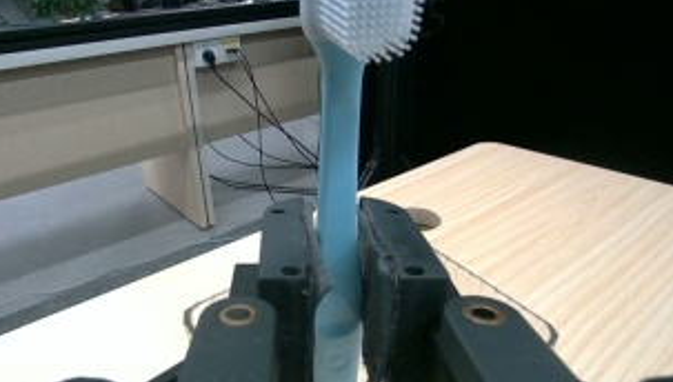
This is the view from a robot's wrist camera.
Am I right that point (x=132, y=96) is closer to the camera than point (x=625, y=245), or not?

No.

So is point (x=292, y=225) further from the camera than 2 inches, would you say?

Yes.

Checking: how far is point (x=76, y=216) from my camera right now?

77.0 inches.

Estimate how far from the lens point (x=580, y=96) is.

45.0 inches.

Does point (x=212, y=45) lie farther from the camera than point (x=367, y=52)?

Yes.

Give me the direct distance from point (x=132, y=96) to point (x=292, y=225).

61.5 inches.

